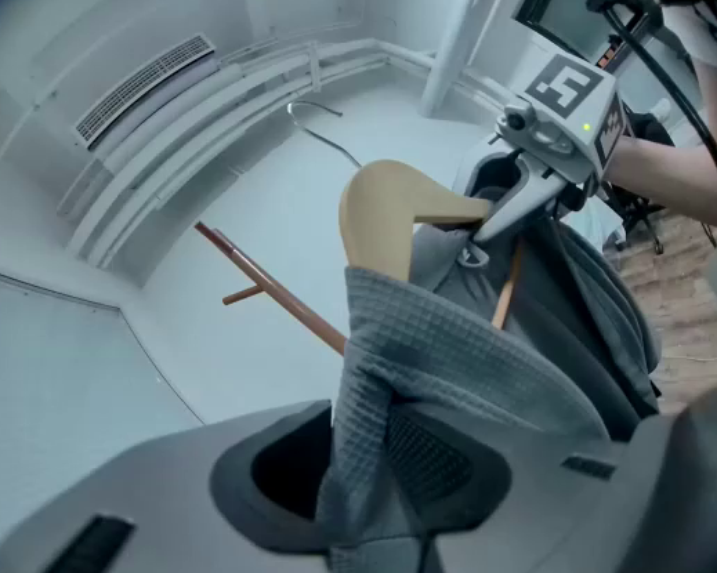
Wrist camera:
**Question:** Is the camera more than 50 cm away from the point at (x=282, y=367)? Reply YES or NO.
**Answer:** YES.

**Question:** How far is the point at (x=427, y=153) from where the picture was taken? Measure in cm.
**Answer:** Approx. 112.9 cm.

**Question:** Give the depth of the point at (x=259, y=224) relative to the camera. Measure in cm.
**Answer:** Approx. 90.0 cm.

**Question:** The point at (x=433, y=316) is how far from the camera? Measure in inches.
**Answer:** Approx. 3.1 in.

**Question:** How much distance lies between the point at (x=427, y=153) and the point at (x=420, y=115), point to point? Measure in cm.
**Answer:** Approx. 40.4 cm.

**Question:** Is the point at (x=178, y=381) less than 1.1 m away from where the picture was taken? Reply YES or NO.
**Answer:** YES.

